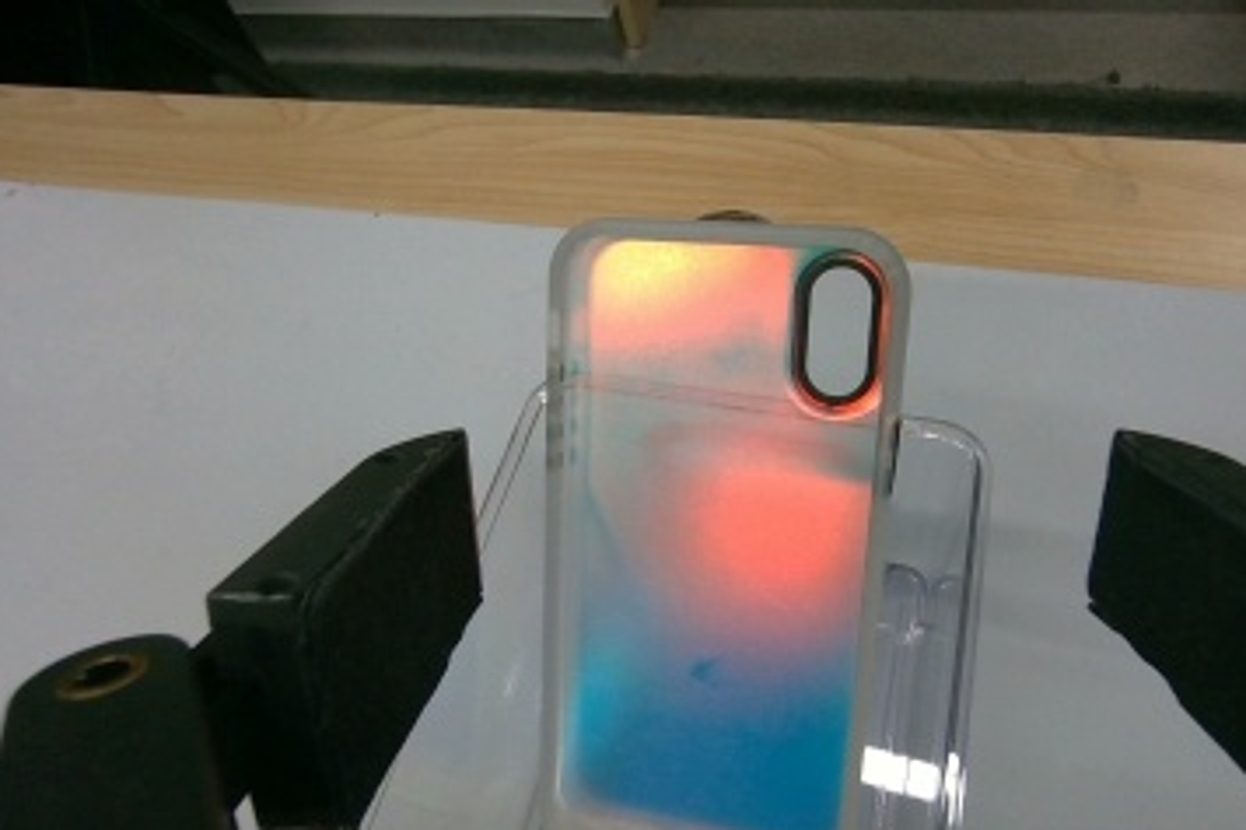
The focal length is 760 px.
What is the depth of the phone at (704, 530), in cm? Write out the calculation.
Physical size: about 7.0 cm
Opposite edges: (552, 526), (870, 535)
Size in pixels = sqrt((870 - 552)^2 + (535 - 526)^2) = 318 px
Distance from the camera = focal length * physical size / size in pixels = 760 * 7.0 / 318 = 16.7 cm
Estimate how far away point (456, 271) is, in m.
0.298
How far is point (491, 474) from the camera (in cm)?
24.9
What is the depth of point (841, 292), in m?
0.267
